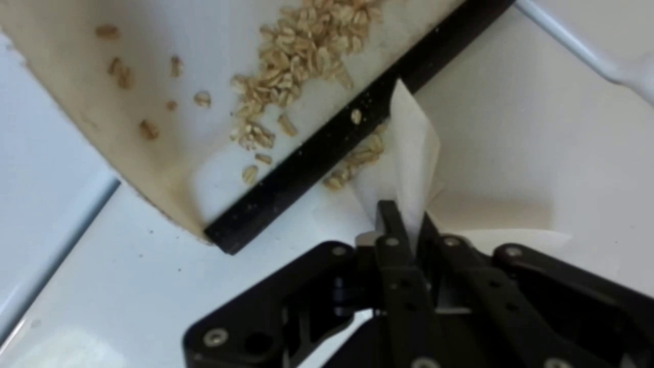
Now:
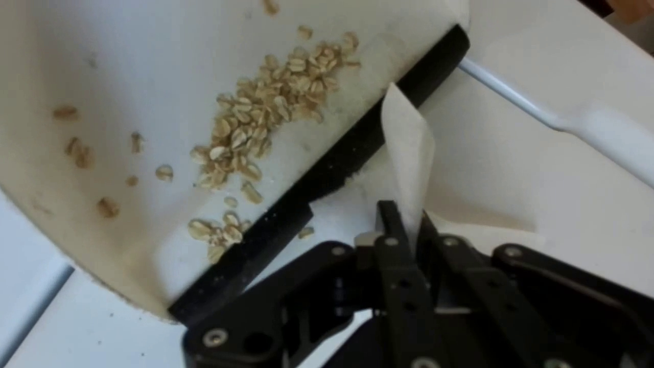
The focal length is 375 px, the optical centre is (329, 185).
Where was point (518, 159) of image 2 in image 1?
[565, 110]
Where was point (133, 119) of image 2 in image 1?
[173, 43]
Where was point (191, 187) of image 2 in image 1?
[228, 116]
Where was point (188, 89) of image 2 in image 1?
[228, 14]
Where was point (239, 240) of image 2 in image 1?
[273, 170]
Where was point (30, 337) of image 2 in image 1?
[81, 243]
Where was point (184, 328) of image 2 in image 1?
[218, 249]
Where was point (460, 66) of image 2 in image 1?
[515, 4]
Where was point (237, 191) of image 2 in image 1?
[274, 122]
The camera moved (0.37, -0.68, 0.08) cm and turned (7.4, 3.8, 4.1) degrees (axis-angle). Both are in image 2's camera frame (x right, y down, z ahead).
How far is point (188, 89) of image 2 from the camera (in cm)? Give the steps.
Match in image 1: (228, 14)
Lens distortion: small
With the camera's turn undone = (228, 14) rotated by (-7.4, -3.8, -4.1) degrees = (196, 75)
Disparity in y = 75 - 89 = -14 px
Pixels from centre = 75 - 185 = -110 px
Depth = (focal length · move down - pixels from centre · move ahead) / disparity = (375 · (-0.68) - (-110) · 0.08) / (-14) = (-255 - (-8.8)) / (-14) = -246.2 / (-14) = 17.6 cm
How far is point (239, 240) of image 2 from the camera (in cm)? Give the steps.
Match in image 1: (273, 170)
Lens distortion: small
With the camera's turn undone = (273, 170) rotated by (-7.4, -3.8, -4.1) degrees = (248, 224)
Disparity in y = 224 - 240 = -16 px
Pixels from centre = 224 - 185 = 39 px
Depth = (focal length · move down - pixels from centre · move ahead) / disparity = (375 · (-0.68) - 39 · 0.08) / (-16) = (-255 - 3.12) / (-16) = -258.12 / (-16) = 16.1 cm
